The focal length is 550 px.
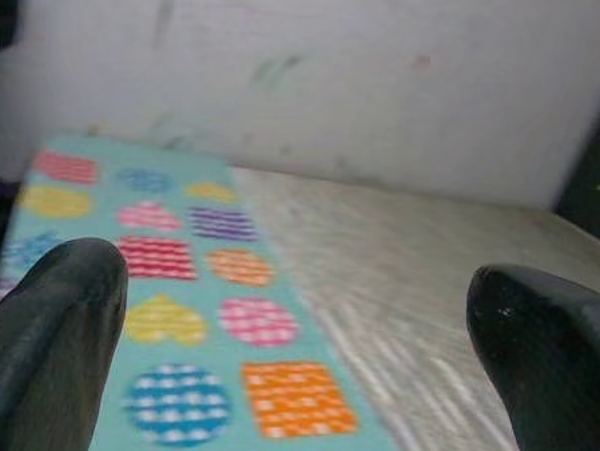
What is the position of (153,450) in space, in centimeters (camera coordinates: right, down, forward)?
(-16.0, 24.4, 57.6)

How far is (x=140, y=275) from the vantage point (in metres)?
0.875

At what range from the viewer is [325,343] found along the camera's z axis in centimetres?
85.2

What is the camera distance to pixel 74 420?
0.075 m

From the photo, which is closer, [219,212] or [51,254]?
[51,254]

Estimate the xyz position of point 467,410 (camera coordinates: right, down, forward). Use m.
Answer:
(0.241, 0.267, 0.798)

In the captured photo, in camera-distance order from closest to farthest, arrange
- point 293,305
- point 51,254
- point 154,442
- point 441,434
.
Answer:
point 51,254
point 154,442
point 441,434
point 293,305

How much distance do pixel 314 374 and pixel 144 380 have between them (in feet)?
0.793

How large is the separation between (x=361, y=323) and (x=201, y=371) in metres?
0.326

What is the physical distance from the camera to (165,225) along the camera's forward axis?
1053mm

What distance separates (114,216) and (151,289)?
0.242 m

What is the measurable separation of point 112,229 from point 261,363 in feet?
1.310

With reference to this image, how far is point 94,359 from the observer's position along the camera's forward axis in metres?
0.083

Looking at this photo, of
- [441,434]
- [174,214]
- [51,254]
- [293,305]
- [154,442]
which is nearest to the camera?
[51,254]

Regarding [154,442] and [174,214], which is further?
[174,214]

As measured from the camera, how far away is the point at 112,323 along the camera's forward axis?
0.303 feet

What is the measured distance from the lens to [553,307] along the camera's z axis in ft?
0.264

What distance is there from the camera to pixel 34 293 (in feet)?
0.241

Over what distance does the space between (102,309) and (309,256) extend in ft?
3.415

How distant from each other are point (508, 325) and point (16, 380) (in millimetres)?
73

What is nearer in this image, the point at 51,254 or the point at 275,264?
the point at 51,254

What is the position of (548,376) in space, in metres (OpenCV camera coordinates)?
(0.036, 0.022, 0.080)

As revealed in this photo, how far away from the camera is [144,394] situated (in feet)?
2.131
